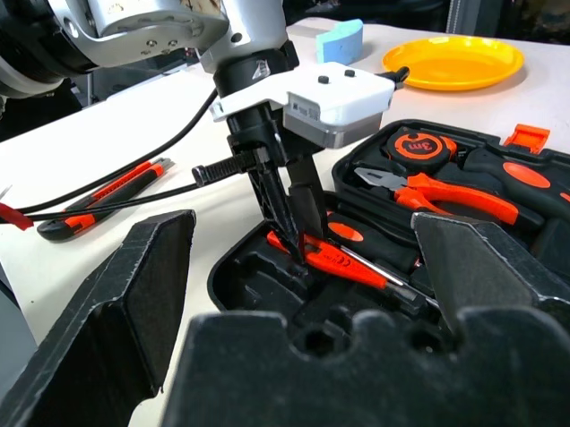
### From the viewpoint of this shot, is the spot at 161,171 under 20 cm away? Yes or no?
no

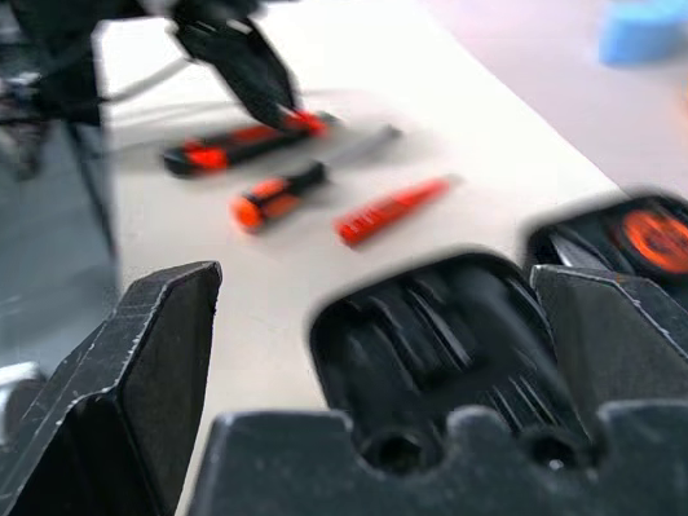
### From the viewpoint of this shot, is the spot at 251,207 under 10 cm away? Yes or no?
no

